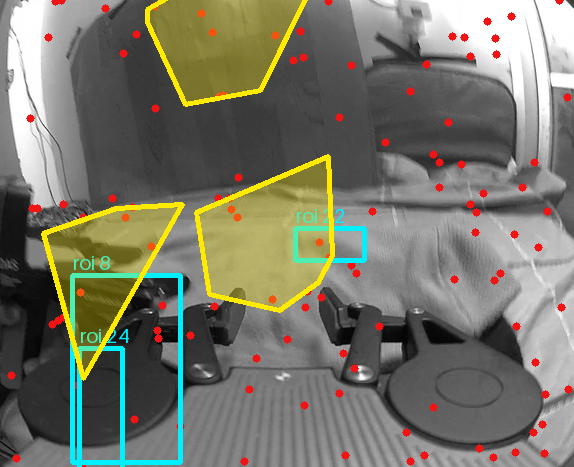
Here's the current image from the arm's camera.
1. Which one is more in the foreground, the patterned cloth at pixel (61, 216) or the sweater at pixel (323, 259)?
The sweater.
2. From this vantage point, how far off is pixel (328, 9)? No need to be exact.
34 centimetres.
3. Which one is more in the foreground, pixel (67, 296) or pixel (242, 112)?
Pixel (67, 296).
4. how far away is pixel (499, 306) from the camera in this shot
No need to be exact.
11 centimetres.
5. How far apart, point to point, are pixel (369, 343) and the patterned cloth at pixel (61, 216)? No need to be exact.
61 centimetres.
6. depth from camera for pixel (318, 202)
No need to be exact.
42 centimetres.
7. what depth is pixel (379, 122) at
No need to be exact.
40 centimetres.
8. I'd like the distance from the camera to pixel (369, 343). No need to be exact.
7 centimetres.
